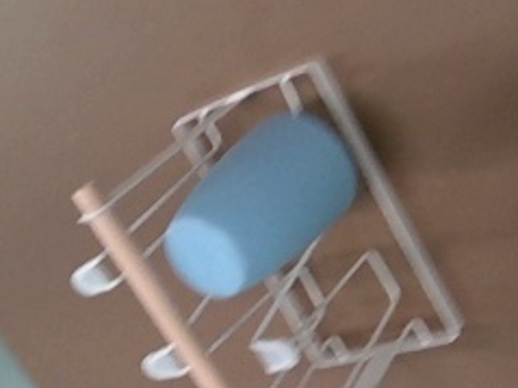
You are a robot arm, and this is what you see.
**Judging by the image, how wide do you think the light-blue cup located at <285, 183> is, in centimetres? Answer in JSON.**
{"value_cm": 7.2}

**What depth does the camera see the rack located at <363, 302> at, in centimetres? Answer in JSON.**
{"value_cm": 64.7}

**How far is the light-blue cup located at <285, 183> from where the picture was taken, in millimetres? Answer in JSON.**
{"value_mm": 500}

